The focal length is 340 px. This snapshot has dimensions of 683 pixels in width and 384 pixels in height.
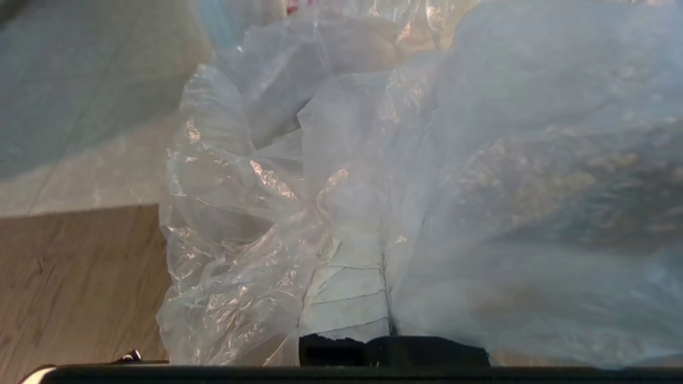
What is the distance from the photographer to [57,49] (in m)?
1.40

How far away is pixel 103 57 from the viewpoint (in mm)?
1341

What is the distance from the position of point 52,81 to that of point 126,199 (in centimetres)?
74.1

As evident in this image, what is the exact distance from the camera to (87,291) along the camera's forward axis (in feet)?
2.59

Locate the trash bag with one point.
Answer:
(405, 176)

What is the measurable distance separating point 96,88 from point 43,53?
416mm

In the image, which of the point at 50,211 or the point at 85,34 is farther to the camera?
the point at 85,34

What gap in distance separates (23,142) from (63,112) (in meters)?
0.15

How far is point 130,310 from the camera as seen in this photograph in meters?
0.76

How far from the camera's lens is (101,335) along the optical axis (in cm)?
73.4

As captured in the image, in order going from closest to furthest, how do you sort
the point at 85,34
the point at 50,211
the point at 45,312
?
the point at 45,312 → the point at 50,211 → the point at 85,34

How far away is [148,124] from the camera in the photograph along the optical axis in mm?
1102

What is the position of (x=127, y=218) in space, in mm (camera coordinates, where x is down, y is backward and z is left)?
(67, -899, 562)

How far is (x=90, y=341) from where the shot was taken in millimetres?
727

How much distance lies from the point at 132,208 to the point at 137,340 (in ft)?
1.17

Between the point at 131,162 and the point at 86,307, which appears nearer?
the point at 86,307

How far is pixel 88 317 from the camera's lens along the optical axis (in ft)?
2.48

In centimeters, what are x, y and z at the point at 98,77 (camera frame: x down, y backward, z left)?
(-43.2, -127.1, 90.6)
